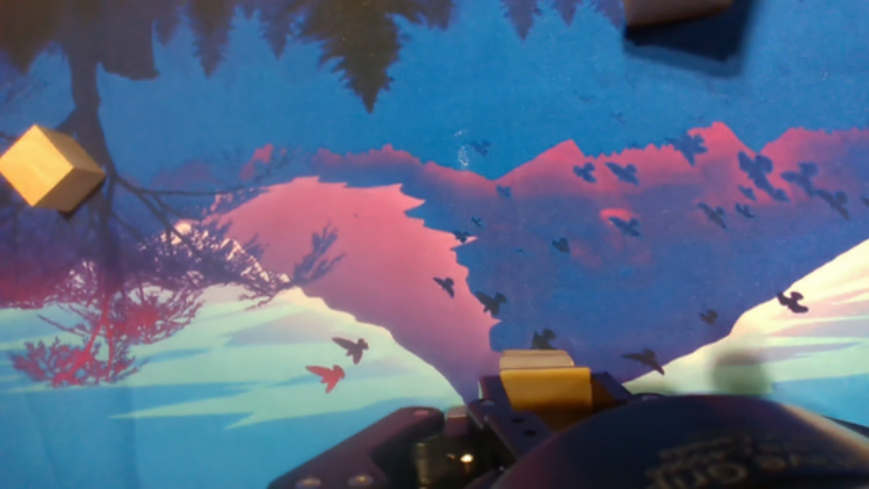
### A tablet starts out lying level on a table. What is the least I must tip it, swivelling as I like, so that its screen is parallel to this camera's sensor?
around 5°

